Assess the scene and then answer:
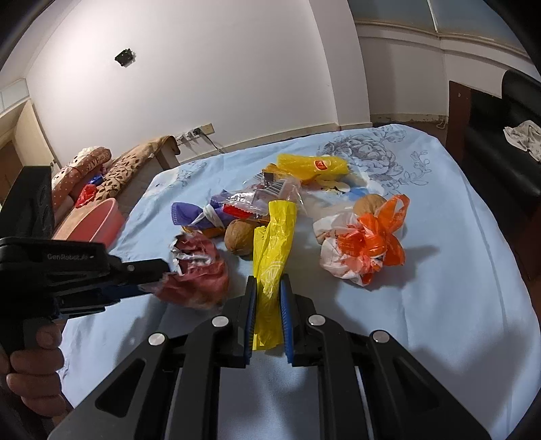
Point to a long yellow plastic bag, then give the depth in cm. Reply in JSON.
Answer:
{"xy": [274, 244], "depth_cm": 12.8}

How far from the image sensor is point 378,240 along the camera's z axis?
110 millimetres

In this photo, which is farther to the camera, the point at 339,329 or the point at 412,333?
the point at 412,333

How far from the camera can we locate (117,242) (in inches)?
10.41

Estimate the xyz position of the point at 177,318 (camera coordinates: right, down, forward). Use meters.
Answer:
(-0.081, 0.079, 0.160)

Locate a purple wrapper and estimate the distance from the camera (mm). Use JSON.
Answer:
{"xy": [192, 213], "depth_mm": 196}

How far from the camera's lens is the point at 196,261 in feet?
0.518

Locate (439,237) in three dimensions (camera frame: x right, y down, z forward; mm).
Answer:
(152, 7, 140)

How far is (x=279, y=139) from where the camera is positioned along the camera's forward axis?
1.619 meters

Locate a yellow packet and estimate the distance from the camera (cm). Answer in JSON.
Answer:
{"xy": [311, 166], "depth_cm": 21.2}

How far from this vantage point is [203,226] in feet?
0.667

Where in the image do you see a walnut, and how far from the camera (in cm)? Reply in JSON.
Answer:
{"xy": [240, 238], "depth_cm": 17.5}

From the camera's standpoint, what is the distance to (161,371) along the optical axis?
50mm

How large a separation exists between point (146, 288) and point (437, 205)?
27.9 cm

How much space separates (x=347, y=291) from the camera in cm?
13.9

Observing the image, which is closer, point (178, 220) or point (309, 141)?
point (178, 220)

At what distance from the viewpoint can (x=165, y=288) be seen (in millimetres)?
136

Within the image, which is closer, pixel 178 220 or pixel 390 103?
pixel 178 220

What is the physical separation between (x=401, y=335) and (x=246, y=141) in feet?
5.784

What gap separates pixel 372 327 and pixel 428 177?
199mm

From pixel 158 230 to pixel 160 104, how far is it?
5.620 feet
